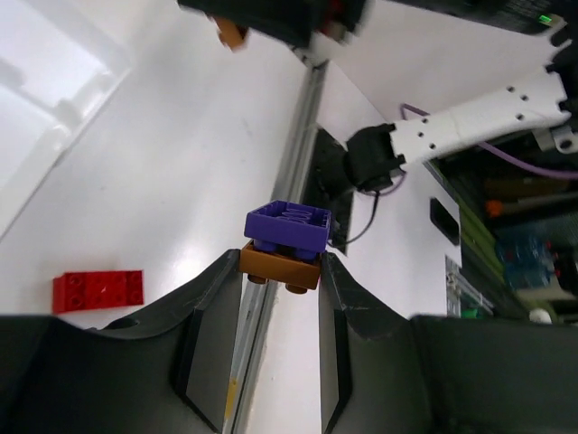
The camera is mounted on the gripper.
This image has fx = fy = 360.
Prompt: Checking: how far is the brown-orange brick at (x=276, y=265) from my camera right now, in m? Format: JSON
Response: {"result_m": 0.138}

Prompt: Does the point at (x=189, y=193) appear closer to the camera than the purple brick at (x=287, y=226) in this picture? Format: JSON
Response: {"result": false}

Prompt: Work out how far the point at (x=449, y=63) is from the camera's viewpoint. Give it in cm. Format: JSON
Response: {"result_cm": 68.7}

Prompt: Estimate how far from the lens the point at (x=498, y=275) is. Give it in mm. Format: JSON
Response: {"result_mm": 4187}

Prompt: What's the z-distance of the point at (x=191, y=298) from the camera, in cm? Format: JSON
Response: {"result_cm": 9.2}

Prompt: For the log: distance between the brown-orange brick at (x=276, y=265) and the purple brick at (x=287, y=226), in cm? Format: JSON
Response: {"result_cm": 1.6}

